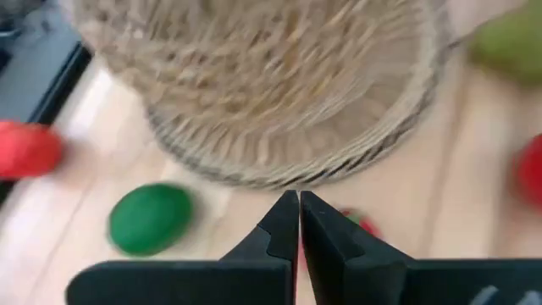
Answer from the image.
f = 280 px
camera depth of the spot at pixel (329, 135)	28.4 cm.
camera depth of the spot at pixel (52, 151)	33.5 cm.
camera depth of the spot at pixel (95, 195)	33.1 cm.
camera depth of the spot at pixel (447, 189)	25.0 cm.
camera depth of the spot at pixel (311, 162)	27.6 cm.
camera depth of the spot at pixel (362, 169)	27.2 cm.
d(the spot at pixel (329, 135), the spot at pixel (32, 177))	35.9 cm.
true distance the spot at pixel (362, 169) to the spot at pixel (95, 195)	31.4 cm.
